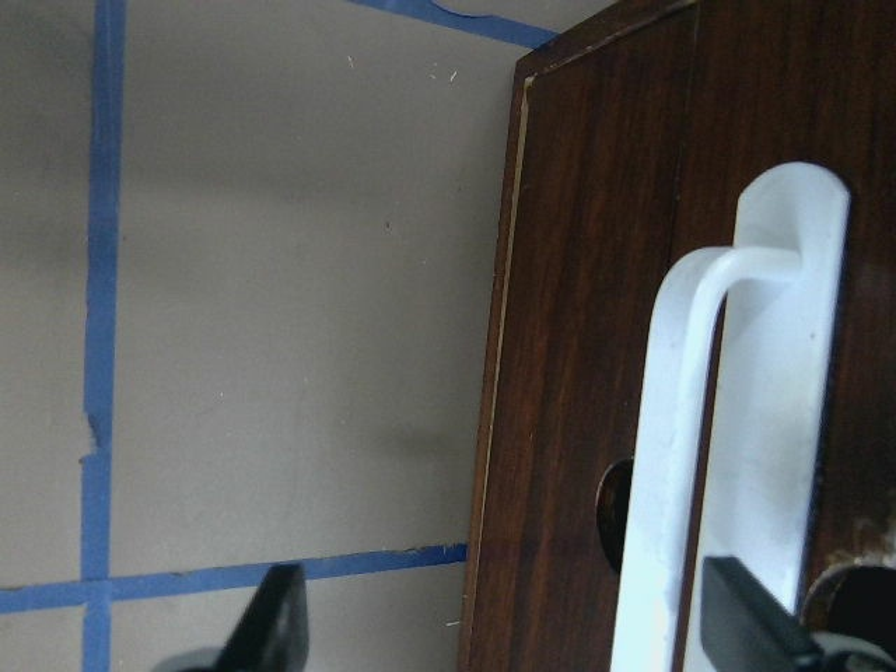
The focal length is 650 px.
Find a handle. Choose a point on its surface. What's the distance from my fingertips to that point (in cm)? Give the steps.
Where the fingertips would meet: at (499, 575), depth ≈ 16.0 cm
Handle: at (779, 273), depth ≈ 14.8 cm
Ahead = object depth - fingertip depth = 14.8 - 16.0 = -1.2 cm
Right of the fingertips ≈ 6.3 cm
Down from the fingertips ≈ -7.3 cm
Total distance = √(ahead² + right² + down²) = √((-1.2)² + 6.3² + (-7.3)²) = 9.7 cm
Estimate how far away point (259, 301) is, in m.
0.263
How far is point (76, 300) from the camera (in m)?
0.237
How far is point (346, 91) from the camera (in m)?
0.267
